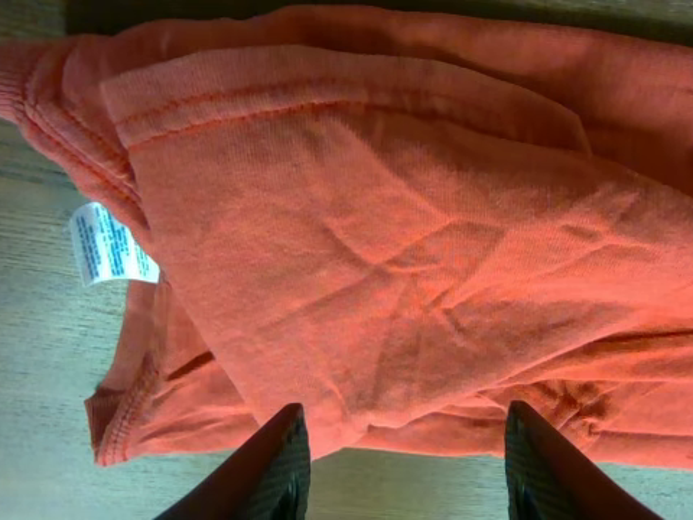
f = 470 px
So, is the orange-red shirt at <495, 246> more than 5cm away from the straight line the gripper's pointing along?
No.
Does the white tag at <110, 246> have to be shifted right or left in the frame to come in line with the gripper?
Right.
